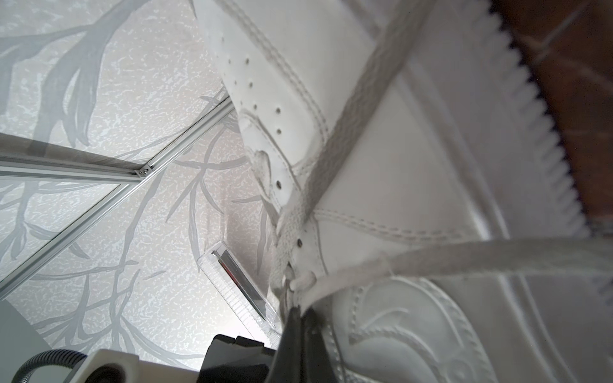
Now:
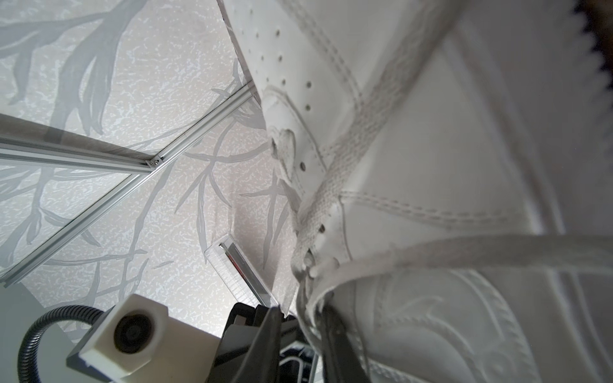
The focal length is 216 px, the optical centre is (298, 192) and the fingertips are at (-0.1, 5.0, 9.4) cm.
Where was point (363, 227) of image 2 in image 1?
[335, 244]
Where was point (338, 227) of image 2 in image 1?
[314, 242]
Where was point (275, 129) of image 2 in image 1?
[250, 149]
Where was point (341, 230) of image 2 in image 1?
[317, 245]
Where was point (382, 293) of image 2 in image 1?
[355, 305]
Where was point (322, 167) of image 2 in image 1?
[296, 186]
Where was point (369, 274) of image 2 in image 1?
[343, 288]
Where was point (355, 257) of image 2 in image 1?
[330, 271]
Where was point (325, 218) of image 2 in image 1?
[301, 234]
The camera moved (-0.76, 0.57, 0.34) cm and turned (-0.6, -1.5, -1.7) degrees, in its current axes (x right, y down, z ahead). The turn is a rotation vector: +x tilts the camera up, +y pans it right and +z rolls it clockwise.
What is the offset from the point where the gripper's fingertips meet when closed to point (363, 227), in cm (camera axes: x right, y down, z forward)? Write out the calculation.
In image 1: (335, 244)
Lens distortion: small
Without the rotation = (335, 244) rotated by (0.6, 1.5, 1.7) degrees = (339, 243)
Disparity in x = 339 - 363 = -24 px
Pixels from centre = 339 - 298 = 41 px
Depth = (focal length * move right - pixels from centre * move ahead) / disparity = (216 * (-0.76) - 41 * 0.34) / (-24) = (-164.16 - 13.94) / (-24) = -178.1 / (-24) = 7.4 cm
Right of the camera = (x - centre x) * depth / focal length = (363 - 298) * 7.4 / 216 = 2.2 cm
Down from the camera = (y - centre y) * depth / focal length = (227 - 192) * 7.4 / 216 = 1.2 cm
From the fingertips = (right, down, depth) - fingertips = (2.2, 1.2, 7.4) - (-0.1, 5.0, 9.4) = (2.3, -3.8, -2.0) cm
Between the fingers? no
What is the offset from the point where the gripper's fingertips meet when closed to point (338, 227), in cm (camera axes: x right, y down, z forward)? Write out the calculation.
In image 1: (314, 242)
Lens distortion: small
Without the rotation = (314, 242) rotated by (0.6, 1.5, 1.7) degrees = (318, 240)
Disparity in x = 318 - 338 = -20 px
Pixels from centre = 318 - 298 = 20 px
Depth = (focal length * move right - pixels from centre * move ahead) / disparity = (216 * (-0.76) - 20 * 0.34) / (-20) = (-164.16 - 6.8) / (-20) = -170.96 / (-20) = 8.5 cm
Right of the camera = (x - centre x) * depth / focal length = (338 - 298) * 8.5 / 216 = 1.6 cm
Down from the camera = (y - centre y) * depth / focal length = (227 - 192) * 8.5 / 216 = 1.4 cm
From the fingertips = (right, down, depth) - fingertips = (1.6, 1.4, 8.5) - (-0.1, 5.0, 9.4) = (1.7, -3.6, -0.9) cm
Between the fingers? no
